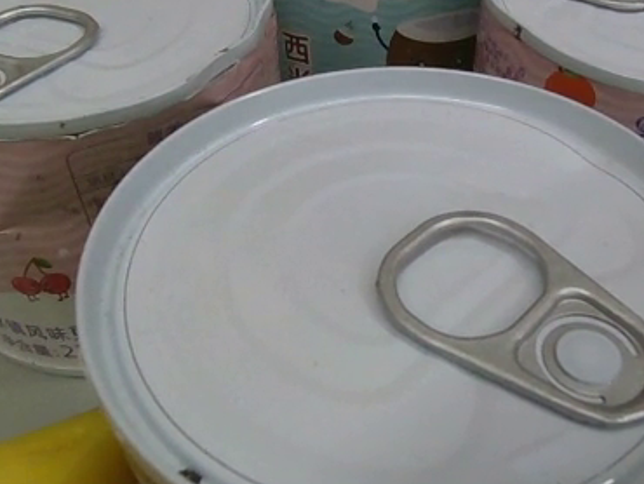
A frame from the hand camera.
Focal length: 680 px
(1) Guess how far the spot at (126, 413) is from the lens. A rough figure will do. Spell it out.
Solution: Seven centimetres
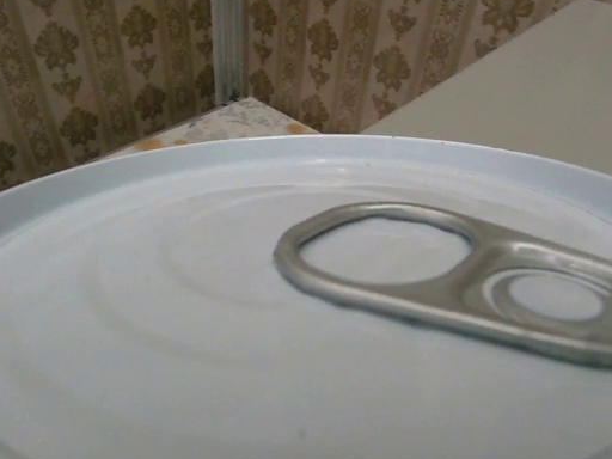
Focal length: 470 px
(2) Guess how far the spot at (153, 78) is from the lens. A rough figure will do. Spell it out.
Solution: Eighty-six centimetres
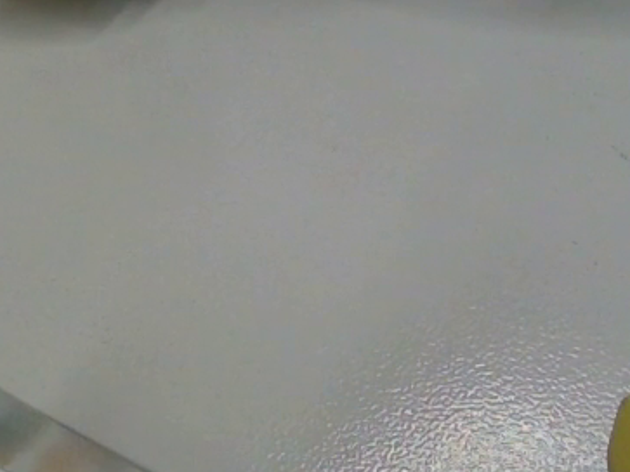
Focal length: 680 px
(3) Guess how far the spot at (52, 151) is from the lens. A rough figure will do. Spell it out.
Solution: Nineteen centimetres
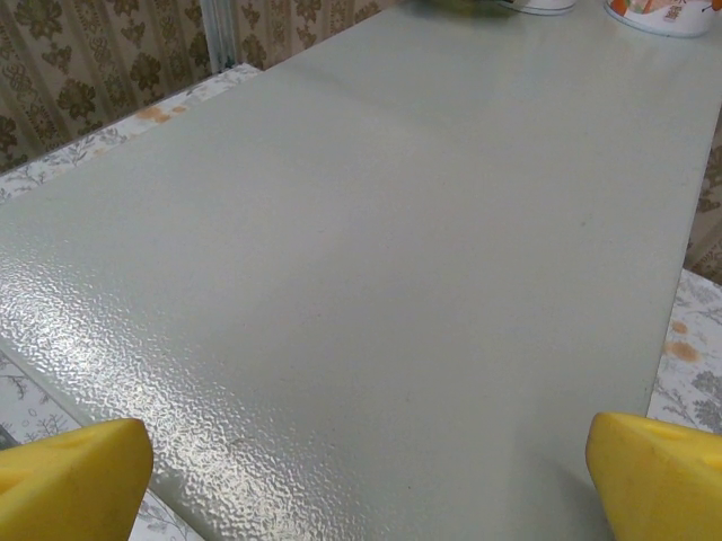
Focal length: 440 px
(4) Guess how far the spot at (52, 64) is from the lens. A rough figure will do. Spell it out.
Solution: Seventy-one centimetres
